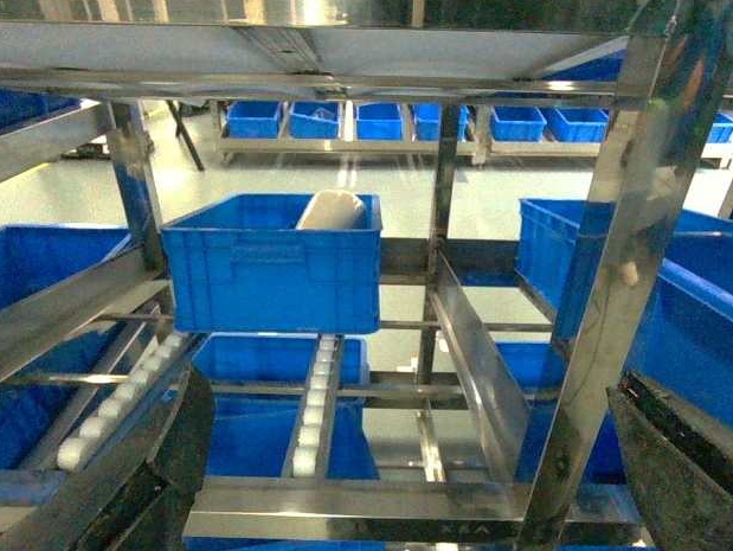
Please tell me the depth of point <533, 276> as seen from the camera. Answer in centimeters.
99.9 cm
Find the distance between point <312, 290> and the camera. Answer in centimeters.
71.3 cm
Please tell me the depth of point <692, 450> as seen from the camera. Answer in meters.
0.076 m
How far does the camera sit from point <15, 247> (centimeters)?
120.7 cm
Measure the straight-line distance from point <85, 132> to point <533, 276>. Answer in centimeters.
91.6 cm
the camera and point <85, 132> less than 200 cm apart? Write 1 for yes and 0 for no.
1
